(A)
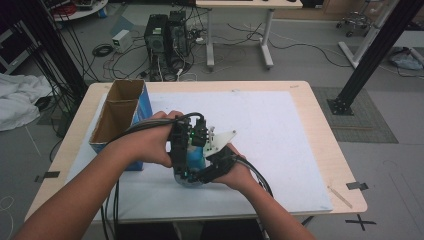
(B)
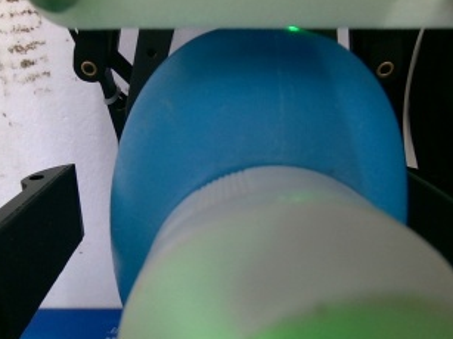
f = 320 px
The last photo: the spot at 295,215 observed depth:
6 centimetres.
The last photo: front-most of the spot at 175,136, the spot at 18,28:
The spot at 175,136.
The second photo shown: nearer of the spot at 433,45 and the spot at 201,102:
The spot at 201,102.
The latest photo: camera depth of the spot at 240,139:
8 centimetres.
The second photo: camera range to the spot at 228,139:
8 centimetres.
